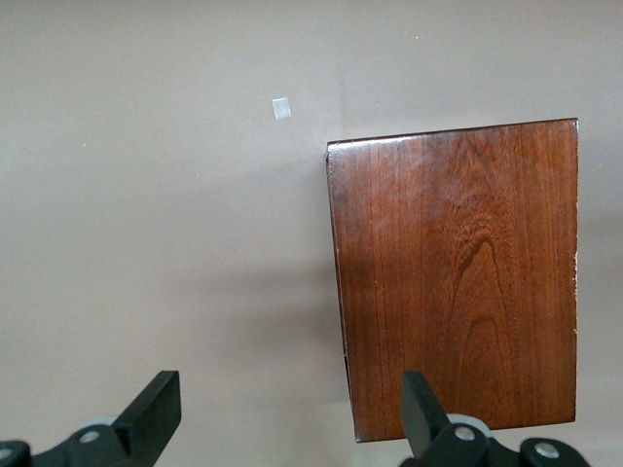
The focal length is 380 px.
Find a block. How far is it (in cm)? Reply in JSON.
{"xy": [455, 223], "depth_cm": 39.6}
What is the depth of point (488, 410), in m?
0.430
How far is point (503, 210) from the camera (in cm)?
39.4
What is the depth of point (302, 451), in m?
0.667
